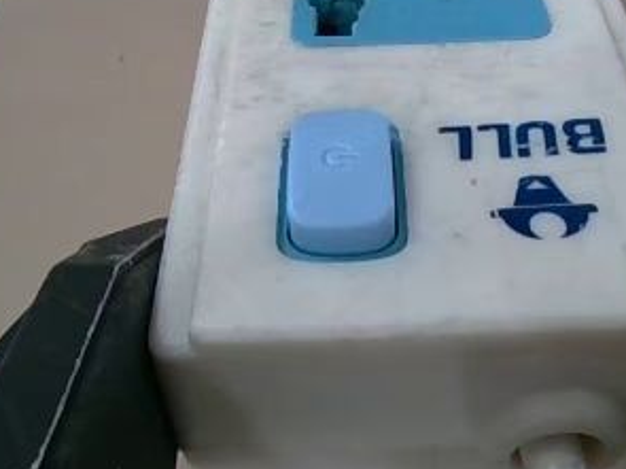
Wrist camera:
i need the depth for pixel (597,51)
9.7cm from the camera.

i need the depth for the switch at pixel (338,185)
8.1cm from the camera.

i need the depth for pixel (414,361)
7.5cm from the camera.

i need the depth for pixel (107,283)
7.5cm from the camera.

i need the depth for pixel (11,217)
13.9cm from the camera.

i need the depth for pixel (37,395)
6.4cm from the camera.

